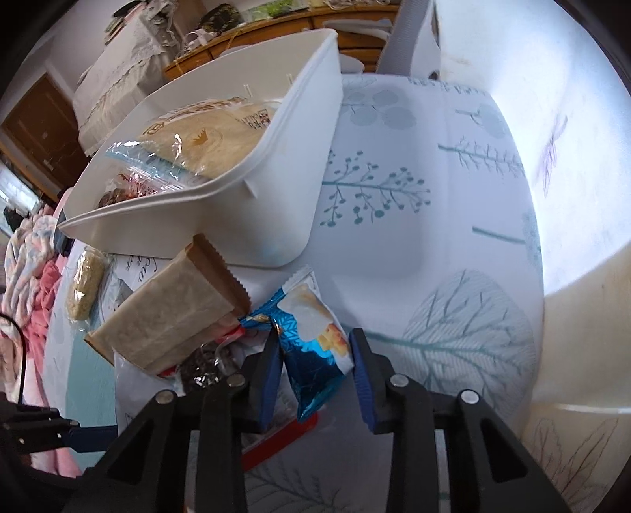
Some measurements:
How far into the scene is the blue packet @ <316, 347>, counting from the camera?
Somewhere near 10.4 cm.

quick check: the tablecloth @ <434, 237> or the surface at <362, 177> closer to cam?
The tablecloth @ <434, 237> is in front.

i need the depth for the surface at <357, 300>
Around 13.7 cm.

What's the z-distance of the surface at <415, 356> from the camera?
I'd estimate 11.7 cm.

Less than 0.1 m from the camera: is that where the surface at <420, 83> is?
No

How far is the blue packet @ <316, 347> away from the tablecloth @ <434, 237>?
10.0 cm or so.

